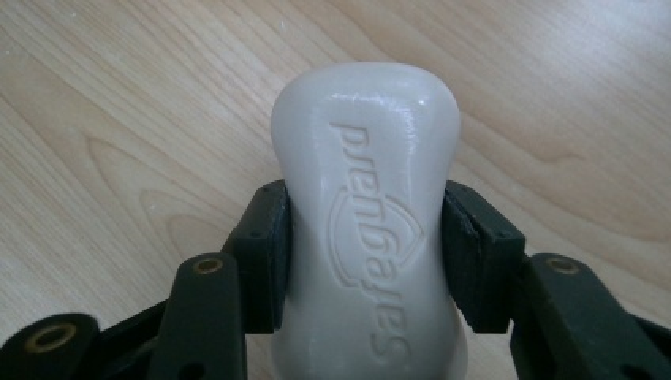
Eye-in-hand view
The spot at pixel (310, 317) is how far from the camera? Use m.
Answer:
About 0.079 metres.
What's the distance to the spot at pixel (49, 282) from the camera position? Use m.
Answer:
About 0.121 metres.
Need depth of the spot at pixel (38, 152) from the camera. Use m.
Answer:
About 0.131 metres.
